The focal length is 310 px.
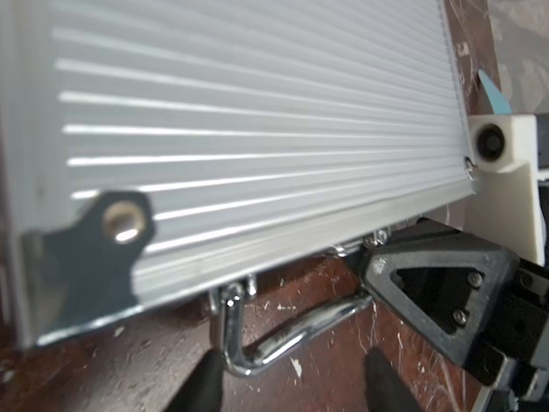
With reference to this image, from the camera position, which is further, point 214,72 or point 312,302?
point 312,302

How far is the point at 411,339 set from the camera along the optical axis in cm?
26.3

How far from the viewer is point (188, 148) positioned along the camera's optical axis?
7.2 centimetres

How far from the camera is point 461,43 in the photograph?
0.411 metres

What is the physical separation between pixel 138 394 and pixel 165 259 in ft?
0.277

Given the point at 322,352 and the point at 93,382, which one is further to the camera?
the point at 322,352

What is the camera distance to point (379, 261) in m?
0.160

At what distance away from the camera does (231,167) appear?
0.079 m

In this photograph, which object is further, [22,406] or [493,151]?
[493,151]

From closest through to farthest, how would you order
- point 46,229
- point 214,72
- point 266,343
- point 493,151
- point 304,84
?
point 46,229 < point 214,72 < point 304,84 < point 266,343 < point 493,151

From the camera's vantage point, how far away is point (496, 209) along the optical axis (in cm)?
19.3

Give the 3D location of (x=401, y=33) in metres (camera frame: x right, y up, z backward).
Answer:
(0.063, 0.079, -0.147)

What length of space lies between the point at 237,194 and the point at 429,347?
0.279 metres

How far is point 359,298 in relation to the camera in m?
0.214

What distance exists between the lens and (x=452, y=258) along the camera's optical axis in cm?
16.3

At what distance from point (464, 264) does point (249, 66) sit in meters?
0.148

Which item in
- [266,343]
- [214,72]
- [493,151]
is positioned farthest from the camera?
[493,151]

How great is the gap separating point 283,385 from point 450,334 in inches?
3.64

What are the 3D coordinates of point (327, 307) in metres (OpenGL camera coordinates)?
(0.032, -0.056, -0.190)

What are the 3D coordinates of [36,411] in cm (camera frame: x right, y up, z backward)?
(-7.3, -5.9, -10.6)

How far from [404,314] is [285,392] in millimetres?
74

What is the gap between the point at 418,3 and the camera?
162 mm

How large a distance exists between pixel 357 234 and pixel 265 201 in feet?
0.138
